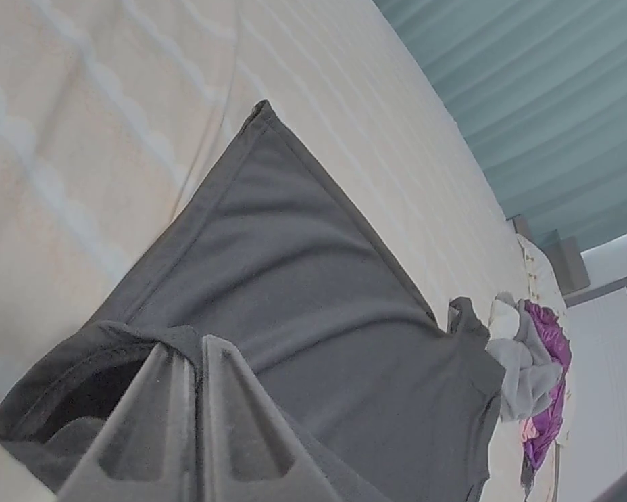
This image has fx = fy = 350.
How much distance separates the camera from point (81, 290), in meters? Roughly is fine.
0.15 meters
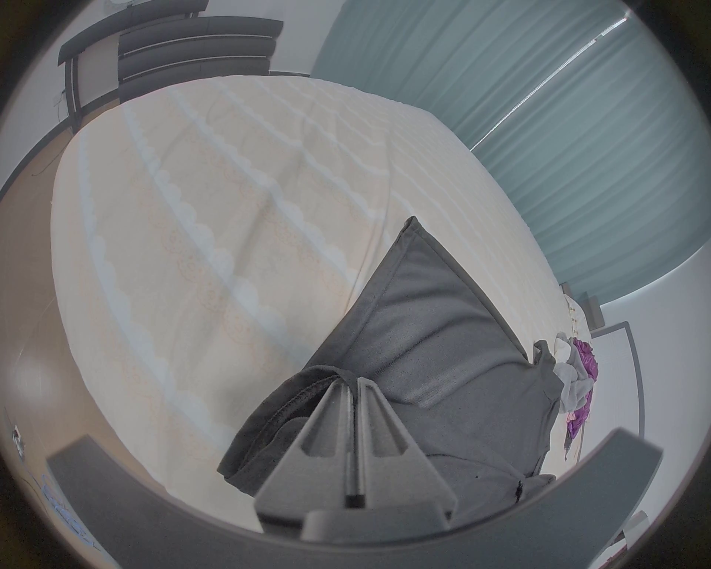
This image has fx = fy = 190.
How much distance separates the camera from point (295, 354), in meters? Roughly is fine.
0.13 meters
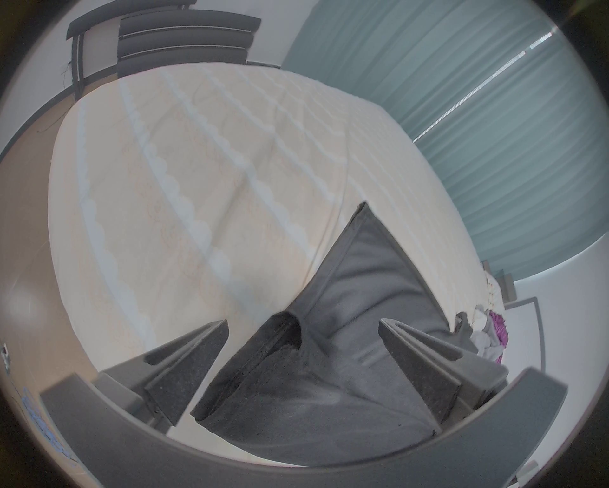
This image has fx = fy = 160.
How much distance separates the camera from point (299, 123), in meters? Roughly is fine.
0.25 meters
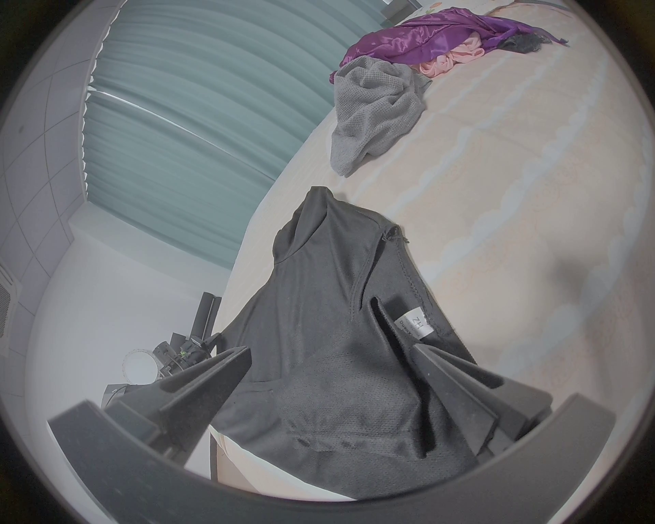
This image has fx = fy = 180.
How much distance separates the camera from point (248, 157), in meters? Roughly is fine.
1.31 meters
